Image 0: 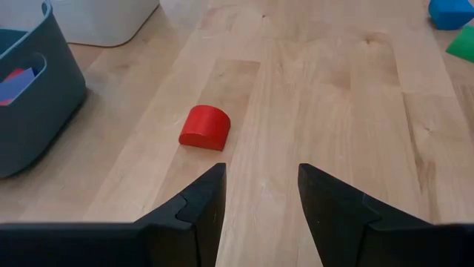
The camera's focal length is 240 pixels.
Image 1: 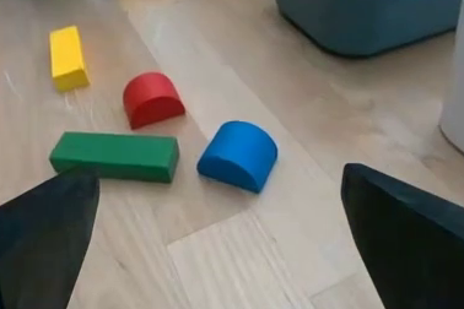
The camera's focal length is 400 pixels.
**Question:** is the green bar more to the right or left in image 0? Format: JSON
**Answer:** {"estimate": "right"}

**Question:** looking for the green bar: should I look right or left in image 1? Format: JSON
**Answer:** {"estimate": "left"}

